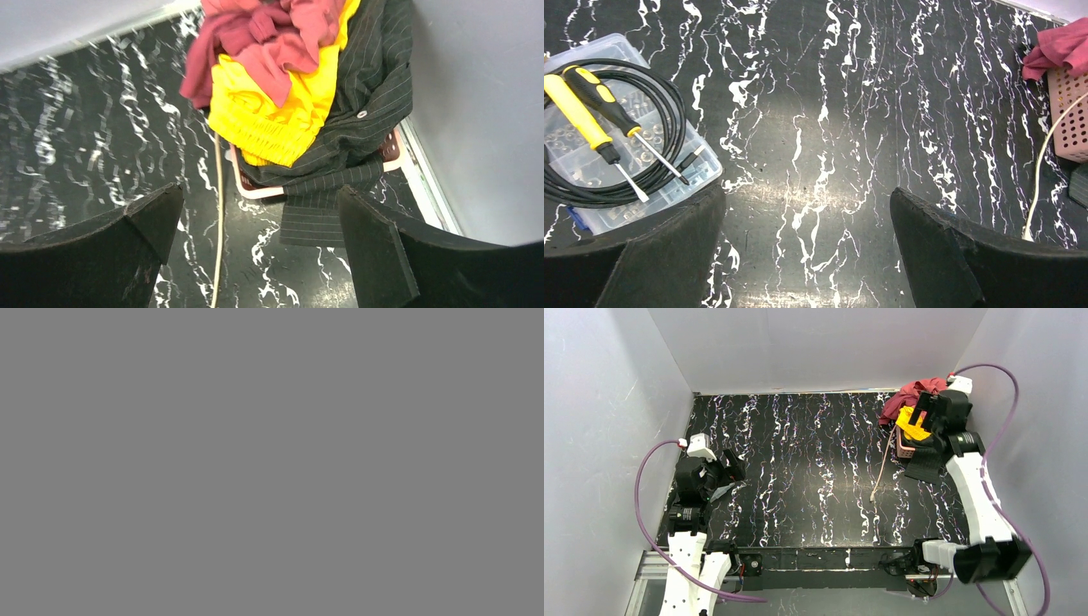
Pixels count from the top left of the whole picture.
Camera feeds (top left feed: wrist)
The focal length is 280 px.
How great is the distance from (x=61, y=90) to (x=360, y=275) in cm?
57.5

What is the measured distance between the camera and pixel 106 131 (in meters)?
0.460

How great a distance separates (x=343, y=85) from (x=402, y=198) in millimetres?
210

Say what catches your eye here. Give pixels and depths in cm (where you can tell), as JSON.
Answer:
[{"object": "top red garment", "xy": [282, 38], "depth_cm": 29.9}, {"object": "cord", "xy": [220, 212]}]

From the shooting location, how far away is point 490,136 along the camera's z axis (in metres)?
0.313

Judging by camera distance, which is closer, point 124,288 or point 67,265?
point 67,265

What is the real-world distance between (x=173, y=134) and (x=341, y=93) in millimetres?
280

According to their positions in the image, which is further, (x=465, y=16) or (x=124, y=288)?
(x=465, y=16)

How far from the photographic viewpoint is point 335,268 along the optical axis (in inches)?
15.46

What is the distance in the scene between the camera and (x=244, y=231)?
0.412 metres

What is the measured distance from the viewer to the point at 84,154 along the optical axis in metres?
0.453

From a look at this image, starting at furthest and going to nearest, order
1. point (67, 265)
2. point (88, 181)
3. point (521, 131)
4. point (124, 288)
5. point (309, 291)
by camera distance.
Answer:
1. point (88, 181)
2. point (309, 291)
3. point (521, 131)
4. point (124, 288)
5. point (67, 265)

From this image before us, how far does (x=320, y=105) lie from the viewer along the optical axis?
1.012 ft

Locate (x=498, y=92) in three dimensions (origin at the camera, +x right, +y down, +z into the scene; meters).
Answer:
(0.236, -0.067, 0.287)

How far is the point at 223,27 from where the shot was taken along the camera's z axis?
334mm

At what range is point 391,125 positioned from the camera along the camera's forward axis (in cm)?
28.3

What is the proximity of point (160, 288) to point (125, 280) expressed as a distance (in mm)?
363

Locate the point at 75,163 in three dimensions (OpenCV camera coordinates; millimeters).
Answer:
(-323, 10, 451)
